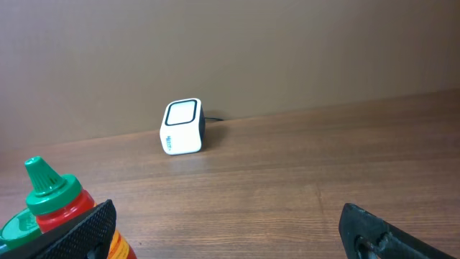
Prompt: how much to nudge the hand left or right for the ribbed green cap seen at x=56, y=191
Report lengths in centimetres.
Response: Left by 14.0 centimetres

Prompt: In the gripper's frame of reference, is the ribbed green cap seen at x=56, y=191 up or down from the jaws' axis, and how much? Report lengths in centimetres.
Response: Down by 5.3 centimetres

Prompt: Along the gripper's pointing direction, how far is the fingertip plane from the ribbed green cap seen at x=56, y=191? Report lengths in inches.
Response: 3.0 inches

